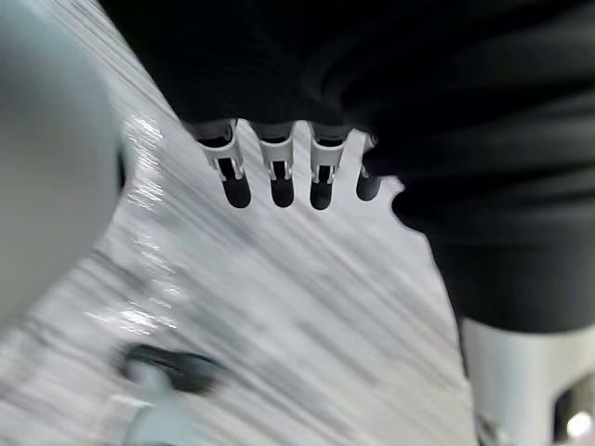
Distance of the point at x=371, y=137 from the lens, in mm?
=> 68mm from the camera.
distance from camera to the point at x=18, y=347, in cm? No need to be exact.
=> Estimated at 45cm.
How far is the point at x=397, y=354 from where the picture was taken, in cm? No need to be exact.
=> The point at x=397, y=354 sits about 63cm away.
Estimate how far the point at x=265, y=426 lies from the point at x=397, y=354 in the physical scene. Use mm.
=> Roughly 315mm.
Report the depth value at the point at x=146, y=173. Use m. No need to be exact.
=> The camera is 0.50m from the point at x=146, y=173.
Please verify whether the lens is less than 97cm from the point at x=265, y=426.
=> yes
